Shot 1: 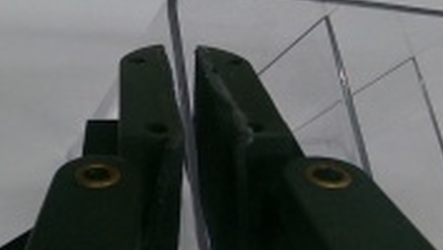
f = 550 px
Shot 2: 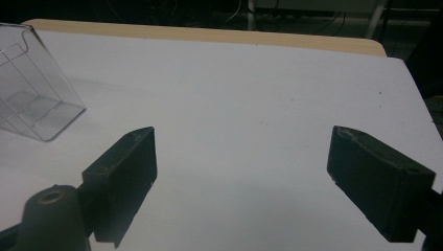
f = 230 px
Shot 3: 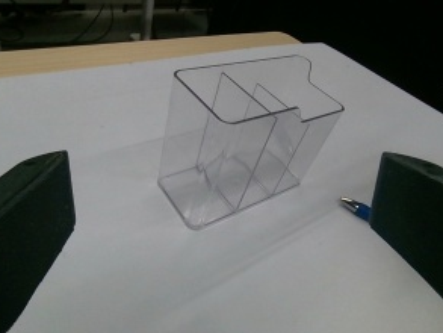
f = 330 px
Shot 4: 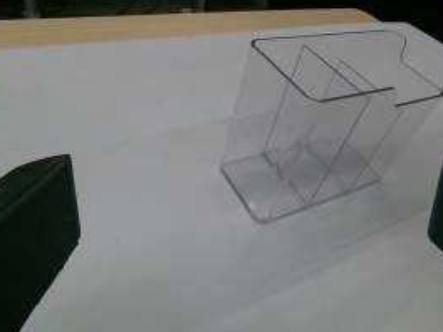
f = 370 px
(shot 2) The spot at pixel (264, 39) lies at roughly 16 inches from the camera.
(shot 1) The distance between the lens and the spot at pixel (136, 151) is 3 inches.
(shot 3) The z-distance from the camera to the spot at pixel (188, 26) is 85 inches.
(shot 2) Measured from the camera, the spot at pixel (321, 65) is 12 inches away.
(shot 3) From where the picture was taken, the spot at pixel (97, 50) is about 18 inches away.
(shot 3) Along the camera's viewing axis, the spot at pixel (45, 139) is 11 inches out.
